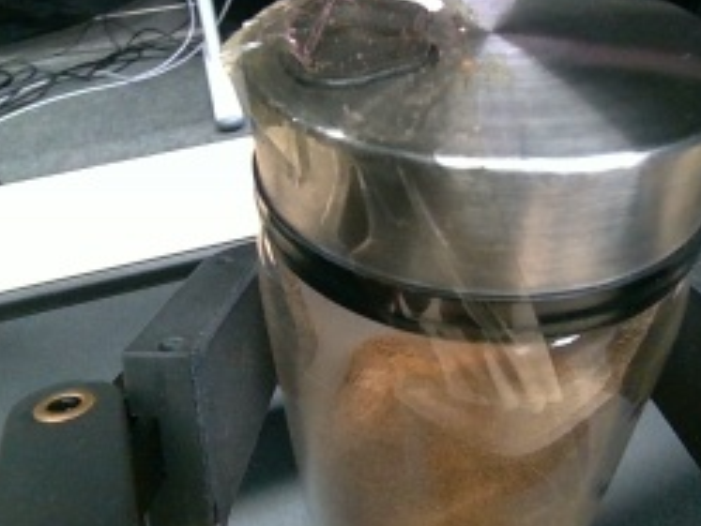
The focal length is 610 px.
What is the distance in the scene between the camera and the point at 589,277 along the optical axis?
0.058m

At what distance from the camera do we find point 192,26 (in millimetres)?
1830

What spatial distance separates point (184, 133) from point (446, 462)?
4.891 ft

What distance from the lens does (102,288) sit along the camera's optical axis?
9.06 inches

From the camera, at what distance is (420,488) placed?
0.078 meters

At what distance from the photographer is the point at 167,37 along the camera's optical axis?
71.32 inches

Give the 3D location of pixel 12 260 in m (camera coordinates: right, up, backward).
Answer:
(-0.142, 0.001, -0.271)

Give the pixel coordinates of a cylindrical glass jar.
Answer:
(471,299)

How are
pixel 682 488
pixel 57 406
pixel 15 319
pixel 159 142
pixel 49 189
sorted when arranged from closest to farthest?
pixel 57 406
pixel 682 488
pixel 15 319
pixel 49 189
pixel 159 142

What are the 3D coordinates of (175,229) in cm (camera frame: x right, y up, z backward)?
(-7.7, 1.5, -28.0)

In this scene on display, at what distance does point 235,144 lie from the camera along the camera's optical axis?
0.337 meters

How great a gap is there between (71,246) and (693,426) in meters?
0.259

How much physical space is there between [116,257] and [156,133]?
1.297 m

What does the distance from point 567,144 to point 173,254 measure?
0.210 m

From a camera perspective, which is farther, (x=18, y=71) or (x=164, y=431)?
(x=18, y=71)

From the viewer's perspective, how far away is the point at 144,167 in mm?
322

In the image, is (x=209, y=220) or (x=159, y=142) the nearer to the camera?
(x=209, y=220)

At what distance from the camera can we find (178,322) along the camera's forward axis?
8.0cm
